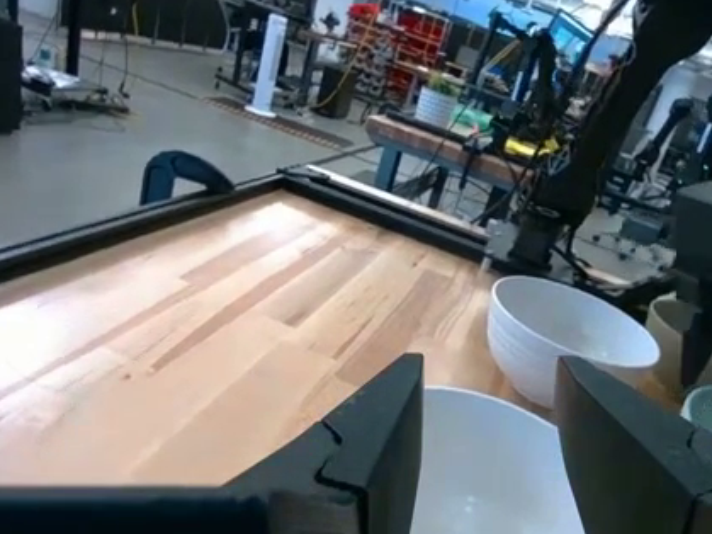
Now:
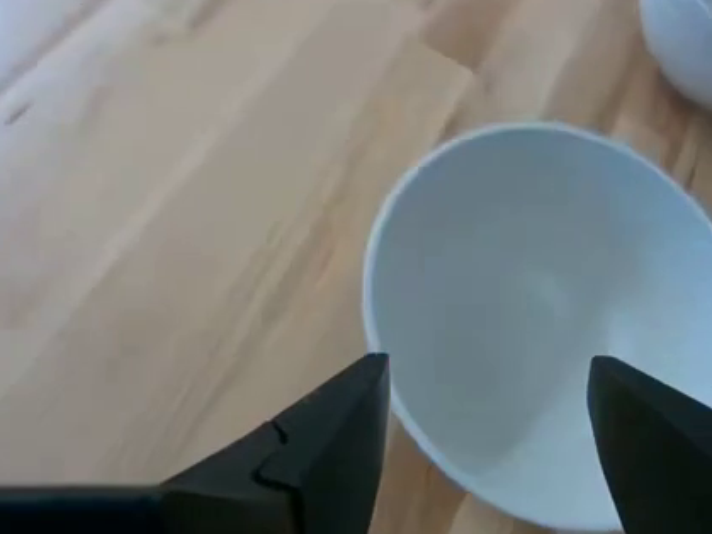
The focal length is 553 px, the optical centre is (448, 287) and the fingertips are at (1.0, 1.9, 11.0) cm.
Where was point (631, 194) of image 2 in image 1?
[513, 439]
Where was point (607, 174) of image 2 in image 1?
[496, 424]
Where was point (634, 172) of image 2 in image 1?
[516, 419]
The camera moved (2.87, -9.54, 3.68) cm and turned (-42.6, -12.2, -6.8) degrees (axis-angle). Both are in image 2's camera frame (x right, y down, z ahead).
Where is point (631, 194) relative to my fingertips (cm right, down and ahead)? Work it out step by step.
Match in image 1: (513, 439)
Lens distortion: small
Without the rotation = (513, 439) rotated by (42.6, 12.2, 6.8) degrees = (660, 15)
Parallax in y = 15 - 194 = -179 px
Pixels from centre = 15 - 287 = -272 px
Depth = (focal length * move down - pixels from centre * move ahead) / parallax = (553 * (-9.54) - (-272) * 3.68) / (-179) = (-5275.62 - (-1000.96)) / (-179) = -4274.66 / (-179) = 23.9 cm
Right of the camera = (x - centre x) * depth / focal length = (631 - 448) * 23.9 / 553 = 7.9 cm
Down from the camera = (y - centre y) * depth / focal length = (194 - 287) * 23.9 / 553 = -4.0 cm
From the fingertips = (right, down, depth) - fingertips = (7.9, -4.0, 23.9) - (1.0, 1.9, 11.0) = (6.9, -5.9, 12.9) cm
Between the fingers? no
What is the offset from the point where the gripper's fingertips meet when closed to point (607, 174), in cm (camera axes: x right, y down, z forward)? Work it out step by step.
Match in image 1: (496, 424)
Lens distortion: small
Without the rotation = (496, 424) rotated by (42.6, 12.2, 6.8) degrees = (645, -5)
Parallax in y = -5 - 174 = -179 px
Pixels from centre = -5 - 287 = -292 px
Depth = (focal length * move down - pixels from centre * move ahead) / parallax = (553 * (-9.54) - (-292) * 3.68) / (-179) = (-5275.62 - (-1074.56)) / (-179) = -4201.06 / (-179) = 23.5 cm
Right of the camera = (x - centre x) * depth / focal length = (607 - 448) * 23.5 / 553 = 6.8 cm
Down from the camera = (y - centre y) * depth / focal length = (174 - 287) * 23.5 / 553 = -4.8 cm
From the fingertips = (right, down, depth) - fingertips = (6.8, -4.8, 23.5) - (1.0, 1.9, 11.0) = (5.8, -6.7, 12.5) cm
Between the fingers? no
